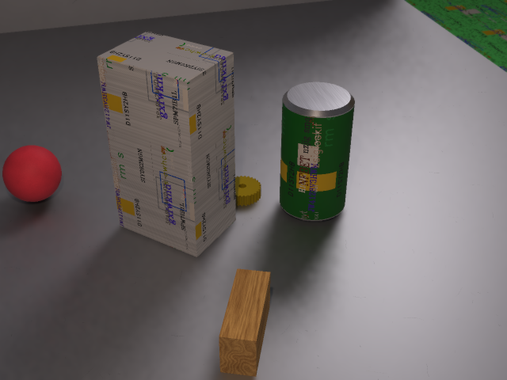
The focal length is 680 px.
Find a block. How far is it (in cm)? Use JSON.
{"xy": [245, 323], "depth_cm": 50.4}
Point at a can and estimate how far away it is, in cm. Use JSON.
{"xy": [315, 150], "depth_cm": 61.9}
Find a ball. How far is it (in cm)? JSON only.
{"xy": [32, 173], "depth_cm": 66.0}
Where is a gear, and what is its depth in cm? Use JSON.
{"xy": [247, 190], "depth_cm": 69.3}
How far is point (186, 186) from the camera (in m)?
0.58
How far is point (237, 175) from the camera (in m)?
0.74
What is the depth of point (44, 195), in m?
0.68
